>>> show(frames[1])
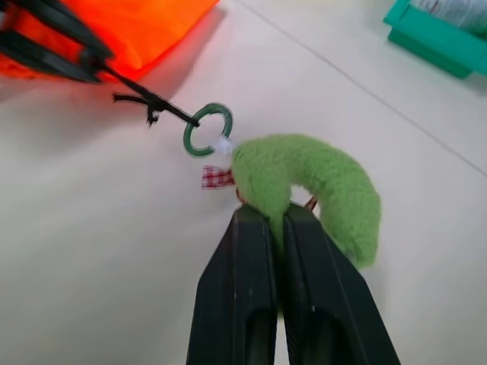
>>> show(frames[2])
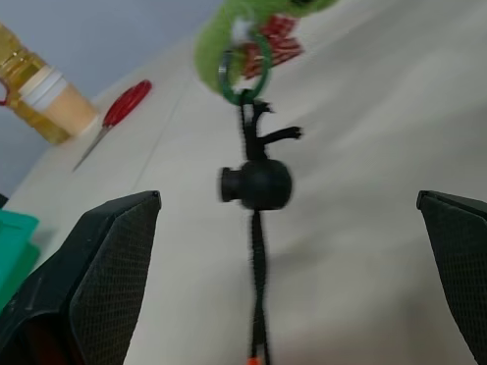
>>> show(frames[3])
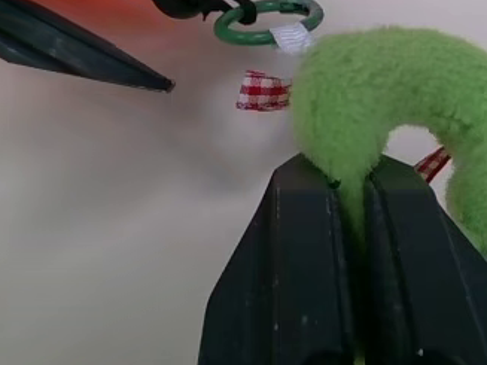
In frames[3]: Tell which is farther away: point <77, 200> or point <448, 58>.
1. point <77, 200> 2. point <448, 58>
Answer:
1
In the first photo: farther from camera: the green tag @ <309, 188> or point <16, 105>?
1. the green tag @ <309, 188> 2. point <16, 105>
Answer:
2
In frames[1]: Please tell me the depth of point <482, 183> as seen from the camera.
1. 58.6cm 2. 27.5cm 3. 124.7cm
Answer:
2
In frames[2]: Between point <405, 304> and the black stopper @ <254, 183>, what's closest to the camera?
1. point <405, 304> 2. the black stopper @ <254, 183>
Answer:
2
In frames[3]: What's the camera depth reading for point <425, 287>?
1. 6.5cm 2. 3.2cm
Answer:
1
